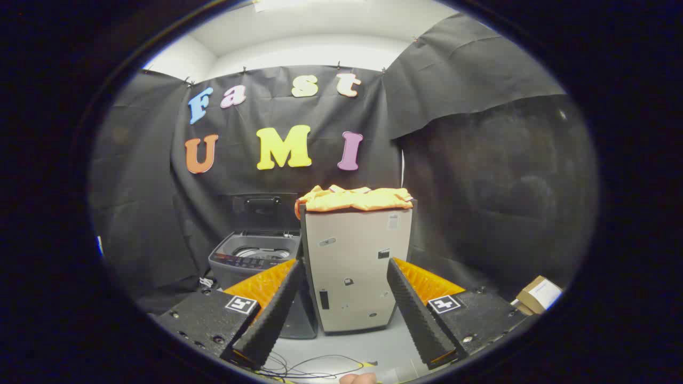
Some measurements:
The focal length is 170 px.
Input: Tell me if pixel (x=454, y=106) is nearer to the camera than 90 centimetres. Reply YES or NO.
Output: YES
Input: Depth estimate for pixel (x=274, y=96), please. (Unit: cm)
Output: Around 92.8 centimetres.
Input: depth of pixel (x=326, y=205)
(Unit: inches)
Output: 19.0 inches.
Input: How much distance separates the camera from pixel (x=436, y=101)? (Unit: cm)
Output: About 59.5 centimetres.
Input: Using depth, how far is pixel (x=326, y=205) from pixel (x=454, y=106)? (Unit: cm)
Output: Just about 67.3 centimetres.
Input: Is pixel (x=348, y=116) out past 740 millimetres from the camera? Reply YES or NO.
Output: YES
